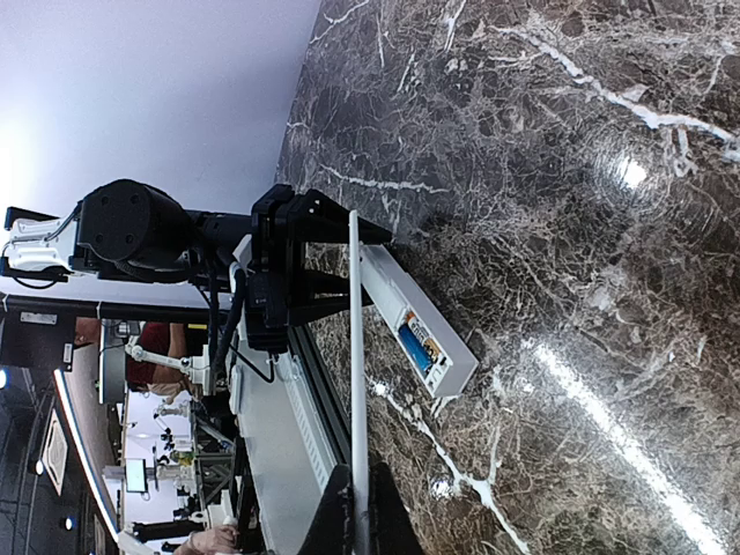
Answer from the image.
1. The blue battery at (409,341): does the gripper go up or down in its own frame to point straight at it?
Down
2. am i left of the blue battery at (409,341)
Yes
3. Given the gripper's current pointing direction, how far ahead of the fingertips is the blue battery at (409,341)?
Roughly 0.149 m
